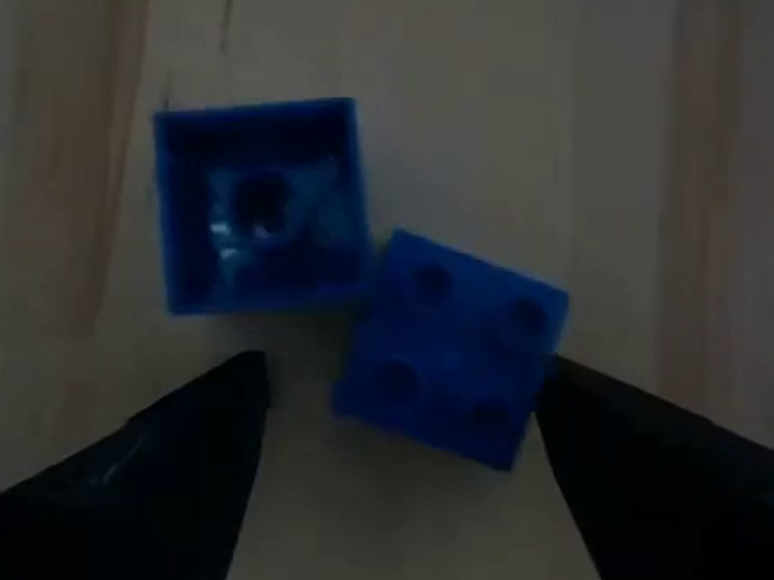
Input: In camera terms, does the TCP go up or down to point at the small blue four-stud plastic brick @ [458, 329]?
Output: up
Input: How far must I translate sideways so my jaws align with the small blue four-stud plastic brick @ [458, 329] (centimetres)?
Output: right 0.7
